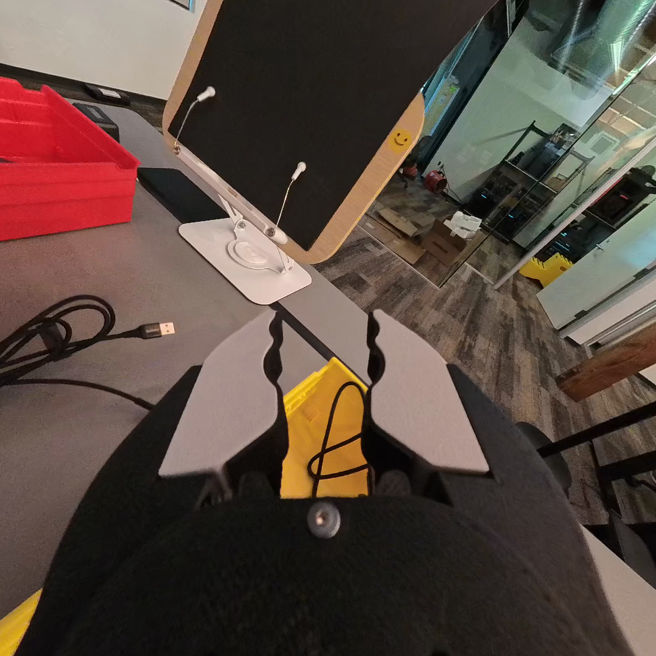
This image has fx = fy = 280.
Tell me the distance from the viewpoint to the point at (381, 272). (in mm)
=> Around 2391 mm
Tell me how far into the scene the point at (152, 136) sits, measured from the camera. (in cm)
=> Around 67.3 cm
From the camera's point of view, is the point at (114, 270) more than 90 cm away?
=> No
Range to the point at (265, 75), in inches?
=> Around 13.7 in
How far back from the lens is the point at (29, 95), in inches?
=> Around 16.0 in
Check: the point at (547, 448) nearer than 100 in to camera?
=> Yes
